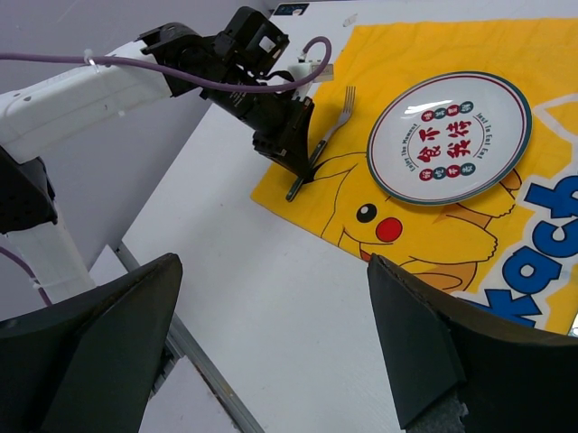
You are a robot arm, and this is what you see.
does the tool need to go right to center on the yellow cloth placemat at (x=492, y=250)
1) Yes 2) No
1)
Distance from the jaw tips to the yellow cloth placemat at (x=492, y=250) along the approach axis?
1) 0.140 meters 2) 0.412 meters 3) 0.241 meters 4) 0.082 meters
1)
